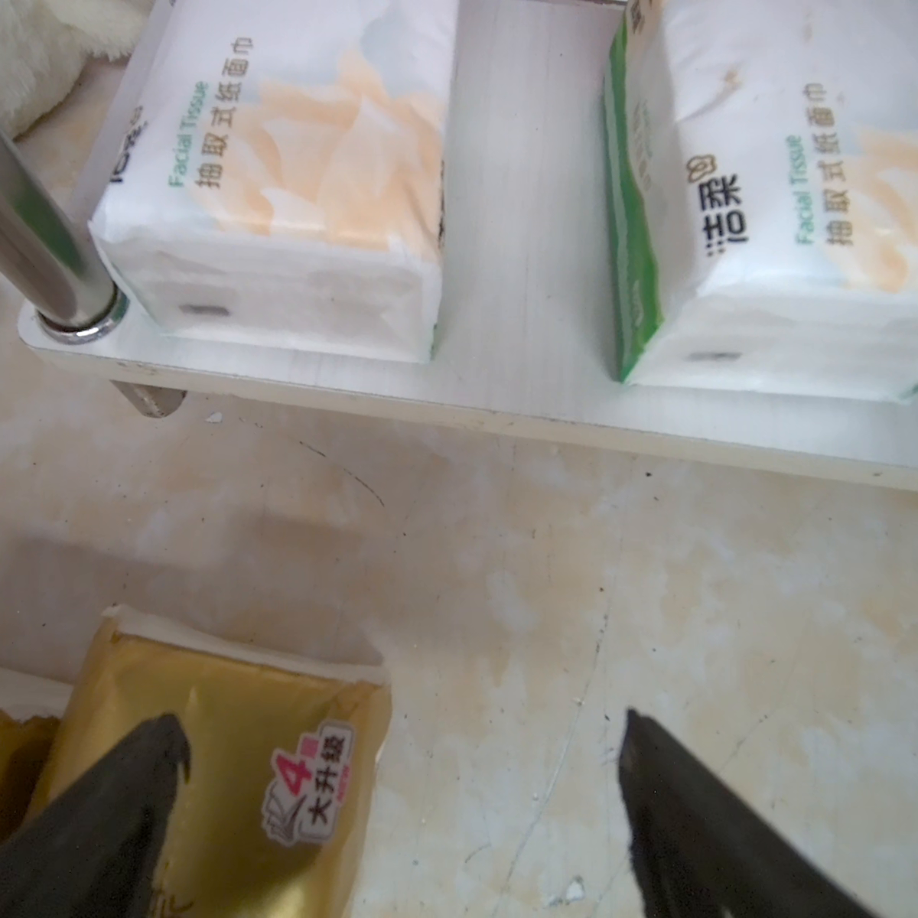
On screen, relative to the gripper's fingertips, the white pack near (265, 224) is higher.
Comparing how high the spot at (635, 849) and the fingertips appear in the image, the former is lower.
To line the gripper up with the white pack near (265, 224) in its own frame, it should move 1.2 inches left and 3.1 inches up.
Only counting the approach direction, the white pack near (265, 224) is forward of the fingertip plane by 2.8 inches.
